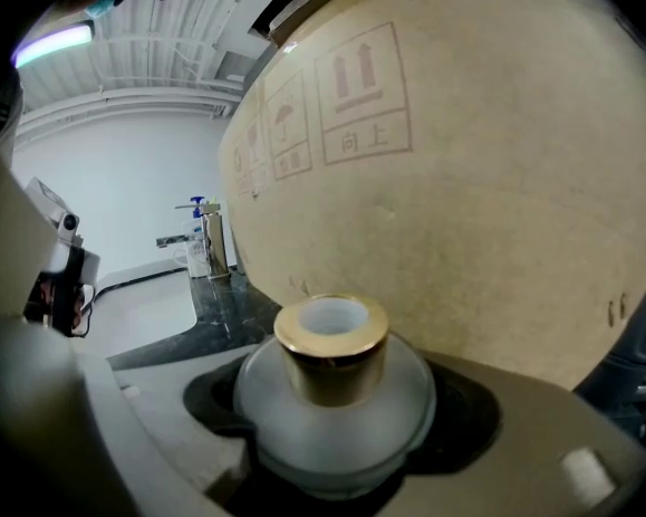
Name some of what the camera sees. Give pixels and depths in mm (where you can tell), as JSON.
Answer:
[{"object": "brown box", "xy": [481, 202], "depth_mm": 46}, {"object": "frosted white bottle", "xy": [336, 410]}]

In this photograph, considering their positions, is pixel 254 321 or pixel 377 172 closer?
pixel 377 172

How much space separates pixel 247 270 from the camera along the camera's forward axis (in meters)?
0.340

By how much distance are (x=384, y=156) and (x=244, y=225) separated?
9.08 inches

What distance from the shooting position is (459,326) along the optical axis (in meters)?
0.067

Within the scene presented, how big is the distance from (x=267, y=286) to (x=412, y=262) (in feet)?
0.757

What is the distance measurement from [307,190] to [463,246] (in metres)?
0.098

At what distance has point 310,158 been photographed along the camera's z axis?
0.099 metres

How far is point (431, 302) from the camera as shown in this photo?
0.075 m

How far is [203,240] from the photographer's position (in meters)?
0.350

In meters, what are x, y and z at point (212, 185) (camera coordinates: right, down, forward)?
(-1.512, -0.988, 2.008)

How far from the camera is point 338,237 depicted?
0.106 meters

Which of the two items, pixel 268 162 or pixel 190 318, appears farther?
pixel 190 318

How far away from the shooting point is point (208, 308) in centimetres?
23.8

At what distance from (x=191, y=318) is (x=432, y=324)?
0.964ft

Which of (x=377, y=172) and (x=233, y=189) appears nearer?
(x=377, y=172)

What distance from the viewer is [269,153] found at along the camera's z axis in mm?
130

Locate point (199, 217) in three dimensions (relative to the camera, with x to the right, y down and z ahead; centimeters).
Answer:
(-31.0, -10.4, 37.0)
